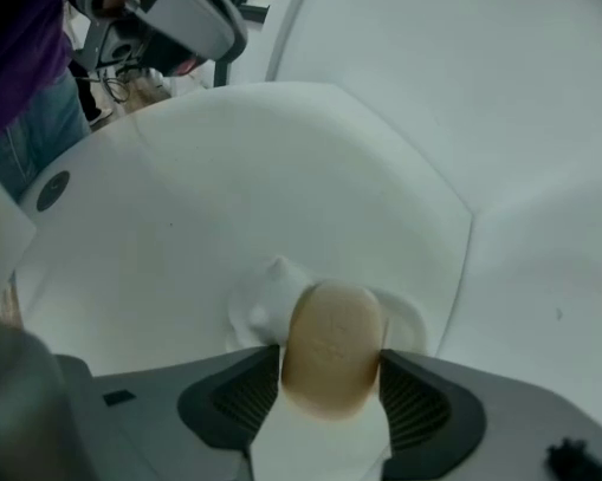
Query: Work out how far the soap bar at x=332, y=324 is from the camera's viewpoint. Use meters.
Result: 0.092 m
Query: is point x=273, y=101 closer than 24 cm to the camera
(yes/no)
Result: no
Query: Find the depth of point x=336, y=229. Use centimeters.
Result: 21.7 cm
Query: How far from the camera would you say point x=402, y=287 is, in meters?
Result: 0.203 m
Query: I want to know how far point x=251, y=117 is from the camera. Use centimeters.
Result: 28.4 cm
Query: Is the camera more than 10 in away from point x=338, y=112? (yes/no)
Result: yes
